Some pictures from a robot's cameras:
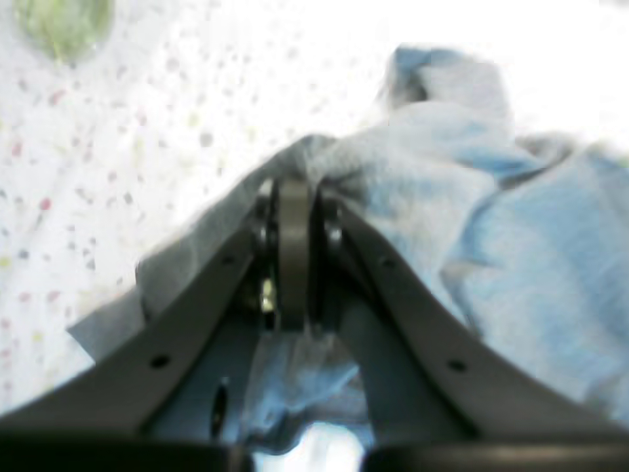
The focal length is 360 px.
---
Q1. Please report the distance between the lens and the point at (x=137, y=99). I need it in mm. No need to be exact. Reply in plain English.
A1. Roughly 321 mm from the viewpoint.

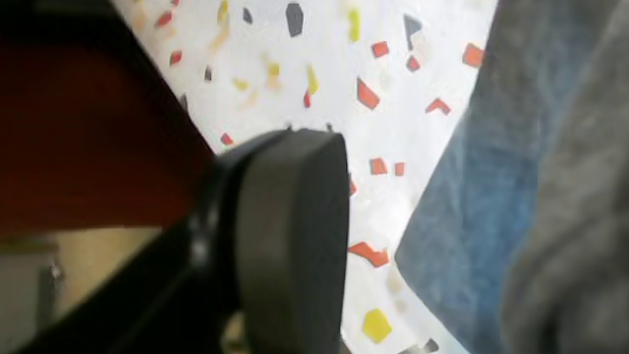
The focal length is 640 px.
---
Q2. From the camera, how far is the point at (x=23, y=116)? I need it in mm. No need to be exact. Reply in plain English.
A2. The point at (x=23, y=116) sits about 749 mm away.

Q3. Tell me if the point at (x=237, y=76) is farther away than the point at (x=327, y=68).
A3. Yes

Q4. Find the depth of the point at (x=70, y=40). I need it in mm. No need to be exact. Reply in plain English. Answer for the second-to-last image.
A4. I'd estimate 332 mm.

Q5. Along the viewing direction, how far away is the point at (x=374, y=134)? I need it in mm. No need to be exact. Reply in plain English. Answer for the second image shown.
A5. 243 mm.

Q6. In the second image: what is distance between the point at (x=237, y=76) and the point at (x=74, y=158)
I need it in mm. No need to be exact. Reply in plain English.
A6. That's roughly 496 mm.

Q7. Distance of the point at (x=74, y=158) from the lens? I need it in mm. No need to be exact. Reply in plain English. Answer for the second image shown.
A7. Maybe 769 mm.

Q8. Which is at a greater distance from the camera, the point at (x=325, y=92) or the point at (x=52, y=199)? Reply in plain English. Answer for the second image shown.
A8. I think the point at (x=52, y=199).

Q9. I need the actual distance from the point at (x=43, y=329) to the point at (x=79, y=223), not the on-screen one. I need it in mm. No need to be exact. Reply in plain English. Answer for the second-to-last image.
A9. Straight line: 92 mm.

